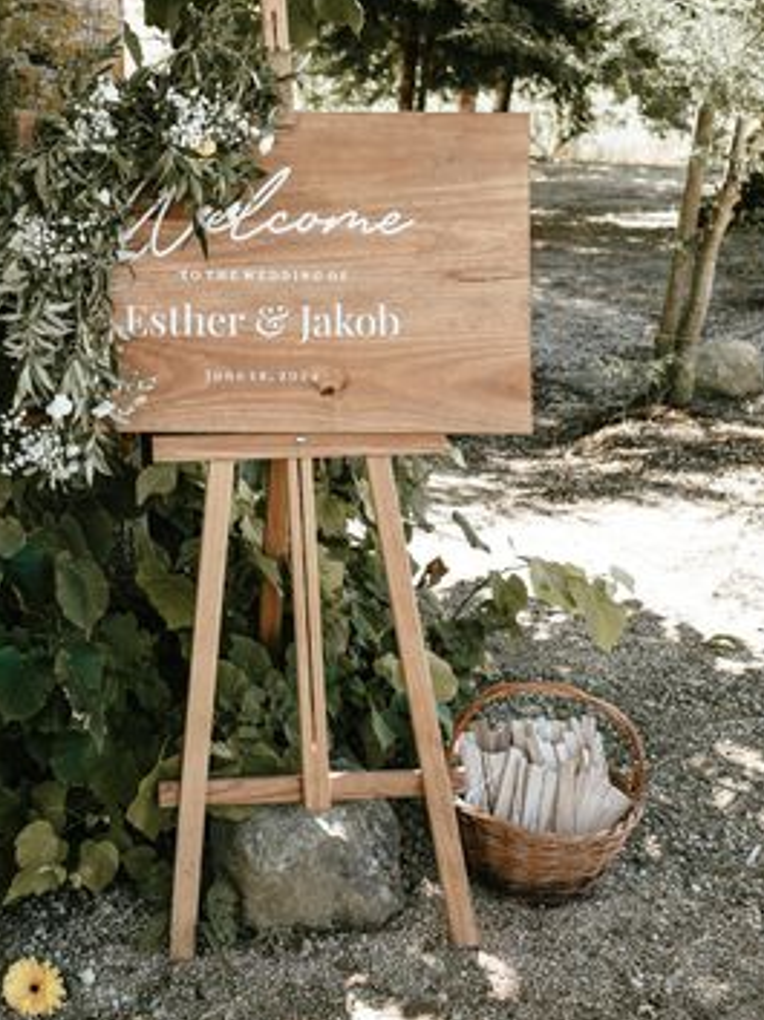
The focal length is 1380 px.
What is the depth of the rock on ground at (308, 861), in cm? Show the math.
Endpoints: (215, 866), (403, 866)
Actual size ≈ 38.9 cm
Size in the image = 403 − 215 = 188 px
Depth = focal length × actual size ÷ size in the image = 1380 × 38.9 ÷ 188 = 285.5 cm
